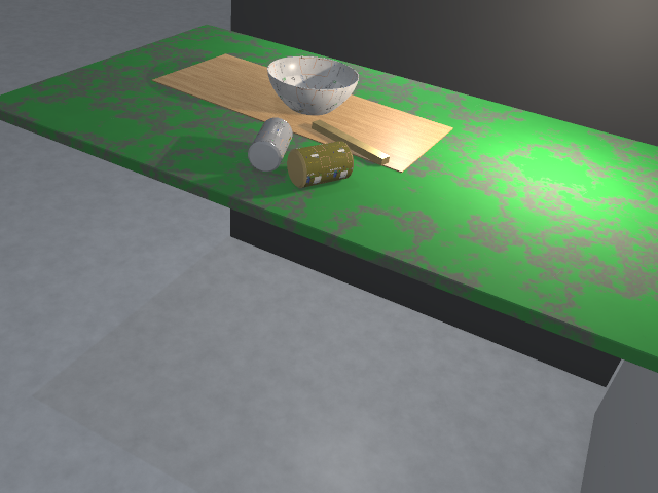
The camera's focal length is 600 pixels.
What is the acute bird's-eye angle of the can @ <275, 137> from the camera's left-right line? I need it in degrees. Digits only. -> 82
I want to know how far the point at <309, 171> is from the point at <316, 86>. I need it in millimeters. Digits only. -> 483
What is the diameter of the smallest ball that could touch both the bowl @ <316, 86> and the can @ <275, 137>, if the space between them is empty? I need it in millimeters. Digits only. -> 126
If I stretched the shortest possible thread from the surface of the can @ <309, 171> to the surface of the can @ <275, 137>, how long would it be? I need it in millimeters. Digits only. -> 15
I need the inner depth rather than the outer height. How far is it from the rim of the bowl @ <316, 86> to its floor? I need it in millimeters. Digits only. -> 83
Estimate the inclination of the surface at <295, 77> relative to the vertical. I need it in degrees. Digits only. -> 35
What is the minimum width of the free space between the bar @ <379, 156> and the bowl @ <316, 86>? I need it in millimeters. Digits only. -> 32
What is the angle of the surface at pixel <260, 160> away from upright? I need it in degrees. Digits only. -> 0
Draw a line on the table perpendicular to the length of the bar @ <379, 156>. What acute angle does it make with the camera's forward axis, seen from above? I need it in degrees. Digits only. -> 45
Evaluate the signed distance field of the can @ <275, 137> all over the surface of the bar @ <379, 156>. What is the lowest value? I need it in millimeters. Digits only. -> 102
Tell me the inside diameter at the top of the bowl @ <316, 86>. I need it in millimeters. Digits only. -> 213
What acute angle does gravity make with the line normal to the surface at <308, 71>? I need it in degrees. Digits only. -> 62
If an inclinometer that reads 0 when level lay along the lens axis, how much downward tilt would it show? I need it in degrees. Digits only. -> 36
